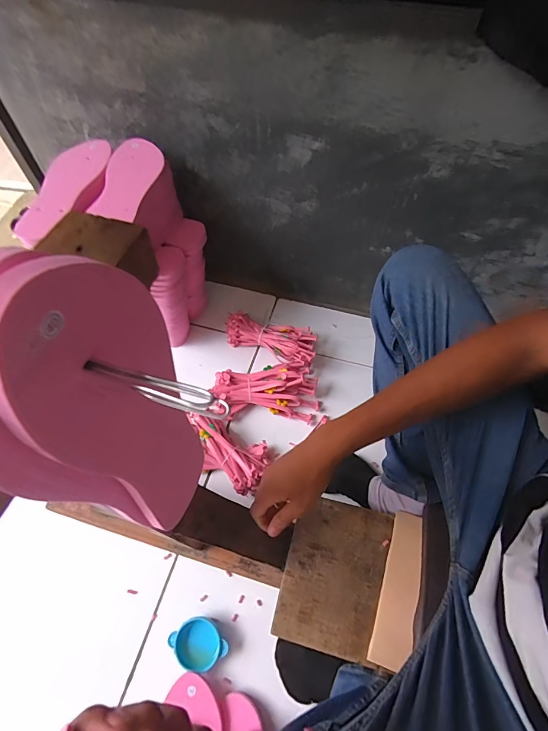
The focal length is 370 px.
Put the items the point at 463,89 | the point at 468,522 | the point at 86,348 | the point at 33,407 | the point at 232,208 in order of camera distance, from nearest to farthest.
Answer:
the point at 33,407
the point at 86,348
the point at 468,522
the point at 463,89
the point at 232,208

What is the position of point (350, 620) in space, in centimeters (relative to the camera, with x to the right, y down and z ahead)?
(10.5, 35.1, 50.7)

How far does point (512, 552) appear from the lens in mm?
351

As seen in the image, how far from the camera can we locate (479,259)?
0.66m

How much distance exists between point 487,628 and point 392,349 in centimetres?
32.0

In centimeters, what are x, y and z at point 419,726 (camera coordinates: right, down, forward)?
(12.2, 30.1, 30.7)

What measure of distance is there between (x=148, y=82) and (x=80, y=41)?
108mm

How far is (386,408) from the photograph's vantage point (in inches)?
16.35

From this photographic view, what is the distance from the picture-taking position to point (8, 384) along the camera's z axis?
0.13 m

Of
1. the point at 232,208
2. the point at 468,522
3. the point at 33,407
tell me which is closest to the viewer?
the point at 33,407

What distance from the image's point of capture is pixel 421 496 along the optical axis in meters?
0.55

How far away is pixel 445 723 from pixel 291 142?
2.437ft

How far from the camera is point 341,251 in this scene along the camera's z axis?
2.482ft

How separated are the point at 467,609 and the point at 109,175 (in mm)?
774

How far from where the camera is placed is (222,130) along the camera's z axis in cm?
62.3

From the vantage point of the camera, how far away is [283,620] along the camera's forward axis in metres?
0.51

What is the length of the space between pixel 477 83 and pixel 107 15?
529 mm

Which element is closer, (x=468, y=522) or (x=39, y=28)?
(x=468, y=522)

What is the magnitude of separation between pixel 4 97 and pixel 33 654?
993 mm

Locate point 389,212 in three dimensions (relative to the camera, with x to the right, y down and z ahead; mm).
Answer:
(204, -270, 646)

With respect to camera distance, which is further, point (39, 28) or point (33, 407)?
point (39, 28)

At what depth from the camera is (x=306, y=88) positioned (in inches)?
21.18

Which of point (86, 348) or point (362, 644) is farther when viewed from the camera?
point (362, 644)
